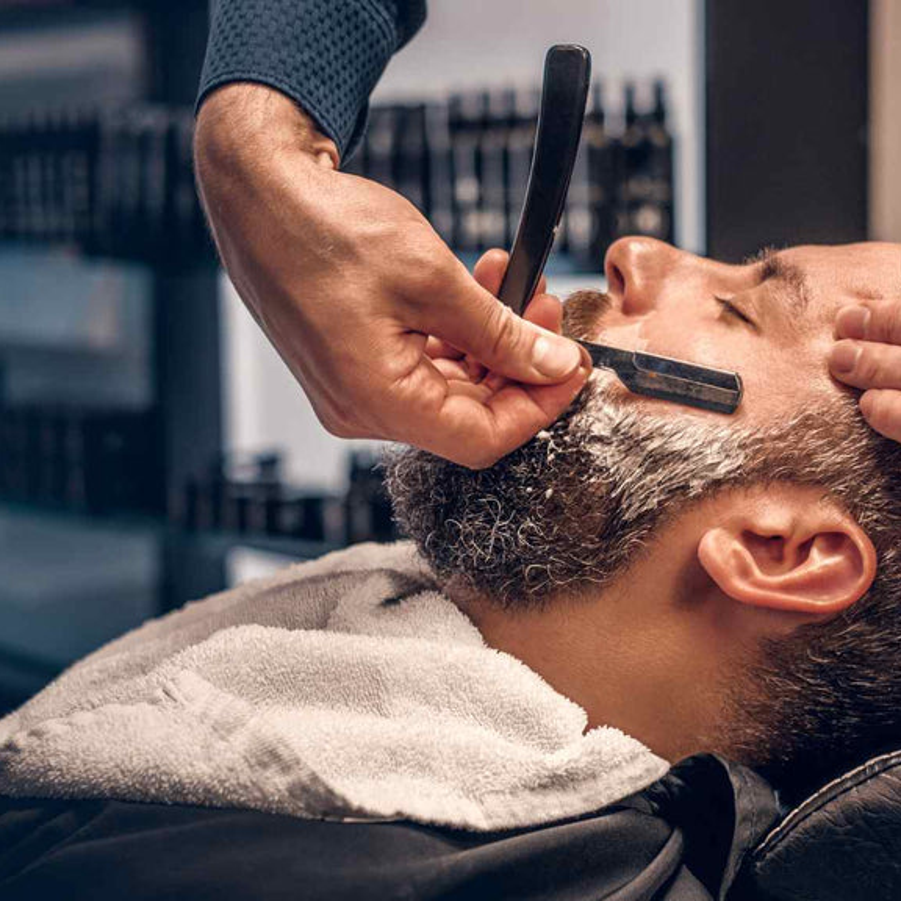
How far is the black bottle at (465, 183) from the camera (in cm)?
286.1
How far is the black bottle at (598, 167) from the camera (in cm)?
264.8
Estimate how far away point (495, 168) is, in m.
2.836
